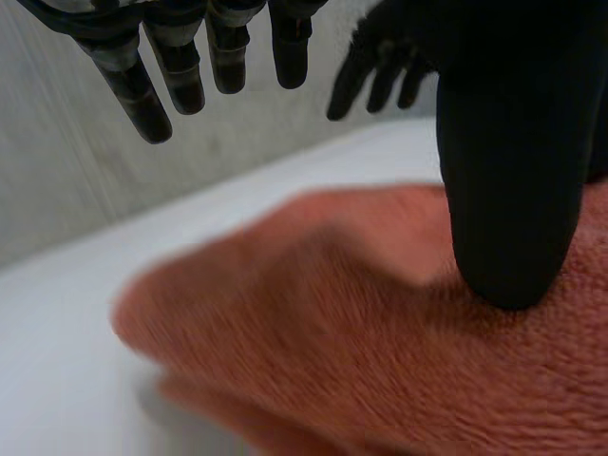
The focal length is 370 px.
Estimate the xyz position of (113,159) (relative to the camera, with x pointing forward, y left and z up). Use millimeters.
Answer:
(603, 311, 117)

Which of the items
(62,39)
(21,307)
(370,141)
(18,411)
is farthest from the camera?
(370,141)

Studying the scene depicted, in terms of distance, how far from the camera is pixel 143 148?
62.8 centimetres

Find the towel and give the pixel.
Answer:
(313, 323)

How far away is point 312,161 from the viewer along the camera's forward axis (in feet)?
2.35

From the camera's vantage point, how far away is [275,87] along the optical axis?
0.76 m

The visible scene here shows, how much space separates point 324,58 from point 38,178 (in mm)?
598

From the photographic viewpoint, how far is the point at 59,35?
1.754 feet

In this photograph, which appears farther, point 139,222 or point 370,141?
point 370,141

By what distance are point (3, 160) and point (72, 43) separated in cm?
19.7

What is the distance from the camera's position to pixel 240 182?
0.68 meters

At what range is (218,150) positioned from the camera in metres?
0.71

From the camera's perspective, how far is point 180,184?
0.68 meters

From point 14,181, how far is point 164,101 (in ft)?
0.84

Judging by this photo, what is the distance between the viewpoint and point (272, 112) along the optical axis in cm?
76.5

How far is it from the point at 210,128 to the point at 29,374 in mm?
502

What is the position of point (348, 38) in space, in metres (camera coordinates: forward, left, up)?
(0.850, -0.099, 0.442)

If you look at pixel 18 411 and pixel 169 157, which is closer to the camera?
pixel 18 411
